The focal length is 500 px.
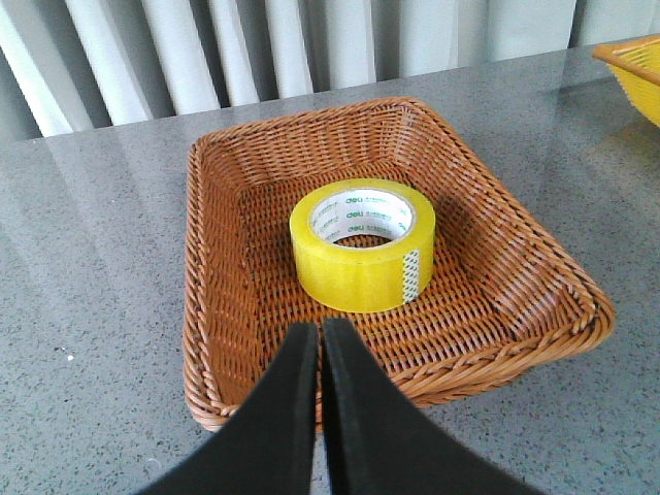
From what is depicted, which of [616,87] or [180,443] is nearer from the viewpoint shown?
[180,443]

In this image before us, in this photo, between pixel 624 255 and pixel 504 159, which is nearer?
pixel 624 255

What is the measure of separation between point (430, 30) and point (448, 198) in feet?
1.197

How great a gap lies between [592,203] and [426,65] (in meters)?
0.358

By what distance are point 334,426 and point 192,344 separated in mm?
223

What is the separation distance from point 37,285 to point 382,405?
0.455 meters

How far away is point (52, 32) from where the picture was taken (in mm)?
628

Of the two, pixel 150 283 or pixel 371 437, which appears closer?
pixel 371 437

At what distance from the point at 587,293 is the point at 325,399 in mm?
240

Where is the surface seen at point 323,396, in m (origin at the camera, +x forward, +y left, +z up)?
(0.106, 0.002, -0.036)

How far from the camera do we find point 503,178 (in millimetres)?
510

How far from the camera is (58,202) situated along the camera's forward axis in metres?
0.551

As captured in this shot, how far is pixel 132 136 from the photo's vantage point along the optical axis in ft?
2.168

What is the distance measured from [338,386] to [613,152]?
0.542 metres

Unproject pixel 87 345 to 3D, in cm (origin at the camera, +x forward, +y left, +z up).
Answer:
(38.5, 18.4, -9.2)

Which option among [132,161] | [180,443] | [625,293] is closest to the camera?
[180,443]

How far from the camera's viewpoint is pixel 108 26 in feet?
2.033

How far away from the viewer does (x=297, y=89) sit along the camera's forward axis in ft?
2.372

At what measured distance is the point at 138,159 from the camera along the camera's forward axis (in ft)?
2.008

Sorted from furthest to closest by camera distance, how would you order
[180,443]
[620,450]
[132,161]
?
1. [132,161]
2. [180,443]
3. [620,450]

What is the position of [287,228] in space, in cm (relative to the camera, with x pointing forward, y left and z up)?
(45.7, 3.9, -0.3)

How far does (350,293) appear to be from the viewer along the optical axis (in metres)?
0.356

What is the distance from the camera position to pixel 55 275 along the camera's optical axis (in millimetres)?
454
